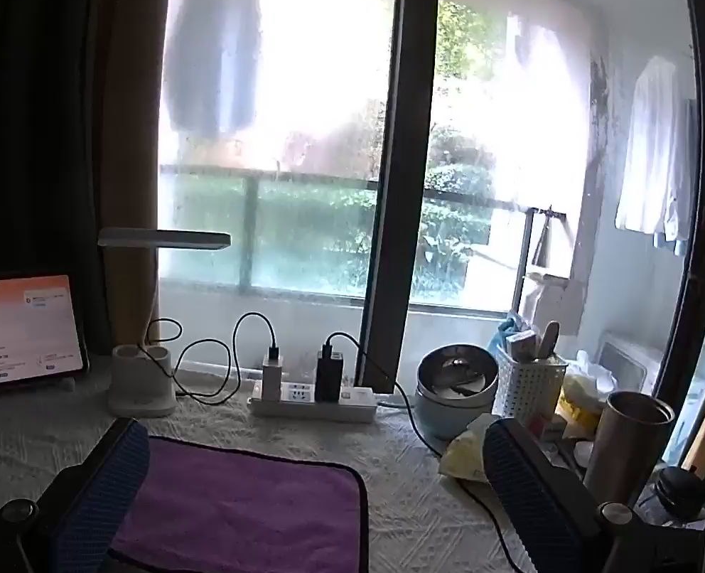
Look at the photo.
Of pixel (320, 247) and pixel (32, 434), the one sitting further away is pixel (320, 247).
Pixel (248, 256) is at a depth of 0.78m.
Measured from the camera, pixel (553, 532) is 0.07m away.
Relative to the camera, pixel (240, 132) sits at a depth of 0.72m.
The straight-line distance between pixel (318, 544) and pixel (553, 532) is 0.36m.
